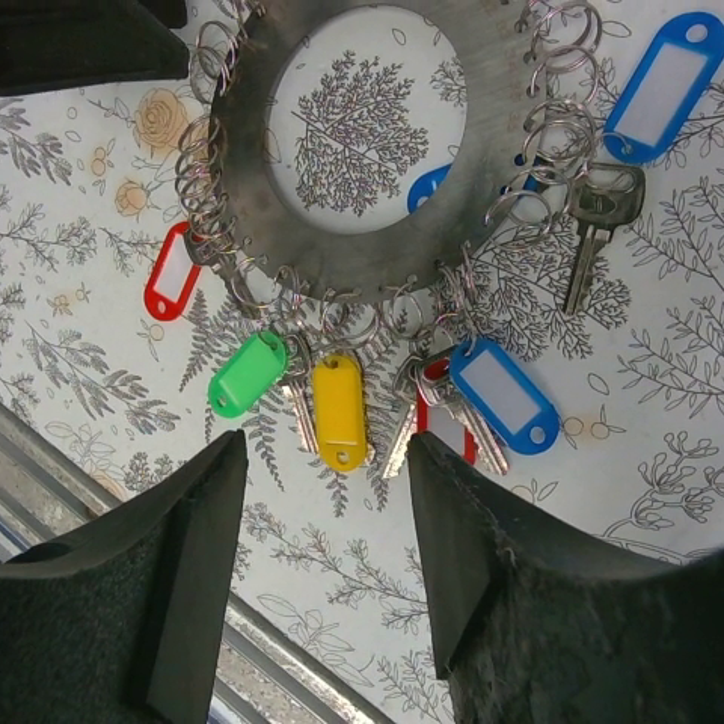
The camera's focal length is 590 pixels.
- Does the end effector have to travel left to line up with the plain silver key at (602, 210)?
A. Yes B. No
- B
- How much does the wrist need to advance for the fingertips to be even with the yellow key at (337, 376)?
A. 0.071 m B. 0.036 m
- A
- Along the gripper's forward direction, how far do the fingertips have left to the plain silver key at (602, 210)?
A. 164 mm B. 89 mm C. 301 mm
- B
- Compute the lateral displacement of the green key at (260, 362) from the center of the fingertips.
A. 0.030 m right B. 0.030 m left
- B
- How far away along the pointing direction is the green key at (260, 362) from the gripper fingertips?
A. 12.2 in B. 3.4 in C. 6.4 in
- B
